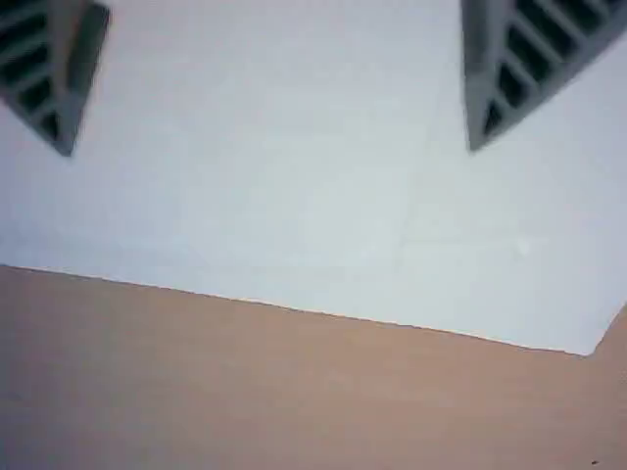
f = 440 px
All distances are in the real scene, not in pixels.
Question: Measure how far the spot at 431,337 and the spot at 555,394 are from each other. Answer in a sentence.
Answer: The Euclidean distance from the spot at 431,337 to the spot at 555,394 measures 0.08 meters.

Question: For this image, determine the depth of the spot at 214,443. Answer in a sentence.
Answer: From the lens, the spot at 214,443 is about 0.24 meters away.

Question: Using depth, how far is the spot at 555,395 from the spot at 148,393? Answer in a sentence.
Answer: The distance of the spot at 555,395 from the spot at 148,393 is about 0.24 meters.

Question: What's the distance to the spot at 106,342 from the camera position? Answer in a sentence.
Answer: From the viewpoint of this photo, the spot at 106,342 is 0.28 meters away.

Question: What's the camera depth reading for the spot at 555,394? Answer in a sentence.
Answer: The estimated depth of the spot at 555,394 from the camera is 0.27 meters.

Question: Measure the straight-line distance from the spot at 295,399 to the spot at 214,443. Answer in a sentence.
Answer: The segment joining the spot at 295,399 and the spot at 214,443 has a length of 0.05 meters.

